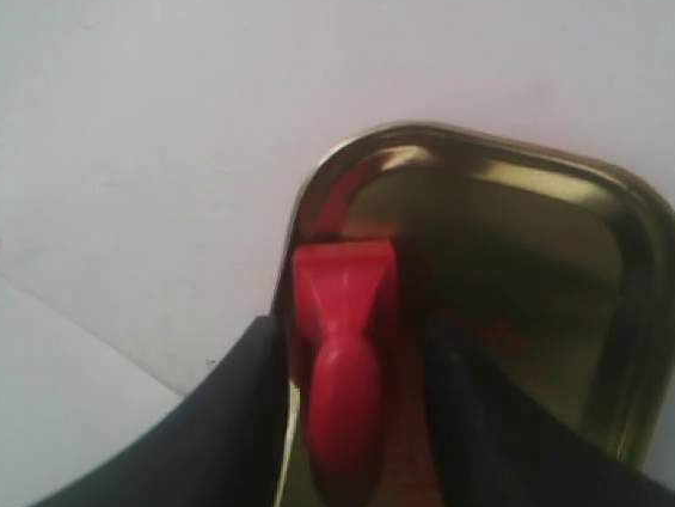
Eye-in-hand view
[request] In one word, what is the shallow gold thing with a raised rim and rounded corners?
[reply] Tray
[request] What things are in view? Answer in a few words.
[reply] Red object, gold tray, white surface, dark gripper fingers
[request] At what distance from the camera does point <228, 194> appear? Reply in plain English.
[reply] Looks like 5.4 in.
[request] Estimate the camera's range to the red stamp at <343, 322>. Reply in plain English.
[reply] Estimated at 4.0 in.
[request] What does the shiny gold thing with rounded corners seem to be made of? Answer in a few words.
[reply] Shiny metal
